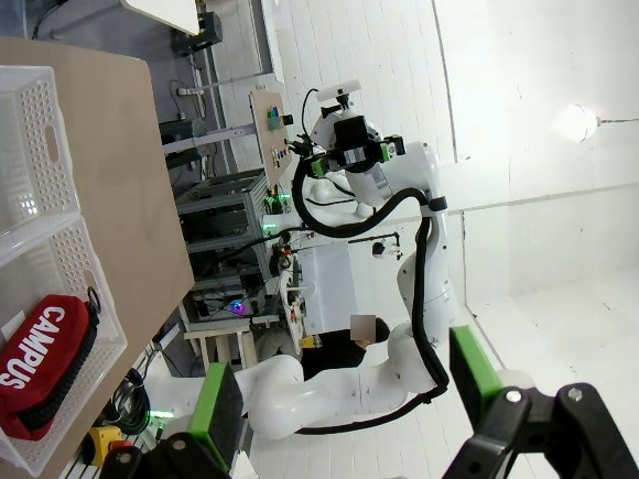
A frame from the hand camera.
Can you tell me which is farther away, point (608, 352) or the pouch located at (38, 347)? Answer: point (608, 352)
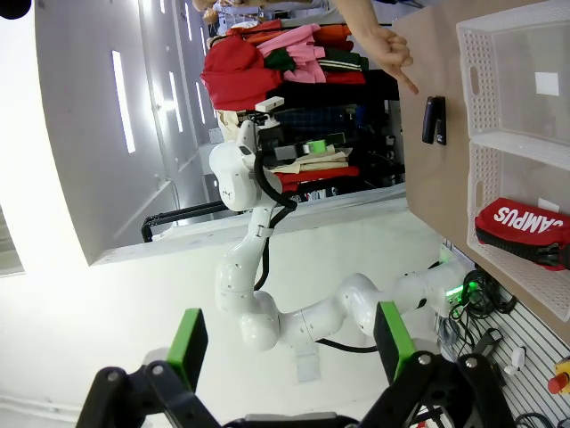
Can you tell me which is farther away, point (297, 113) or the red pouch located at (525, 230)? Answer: point (297, 113)
